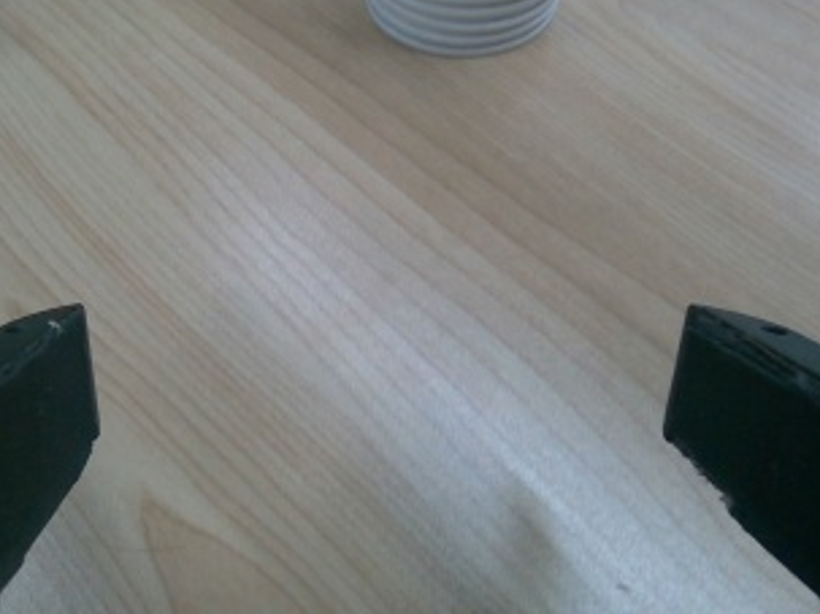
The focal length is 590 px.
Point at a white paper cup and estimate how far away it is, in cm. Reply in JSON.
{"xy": [461, 12], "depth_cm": 19.3}
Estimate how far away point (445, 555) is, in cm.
13.0
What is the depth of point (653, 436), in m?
0.140
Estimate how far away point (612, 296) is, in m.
0.159
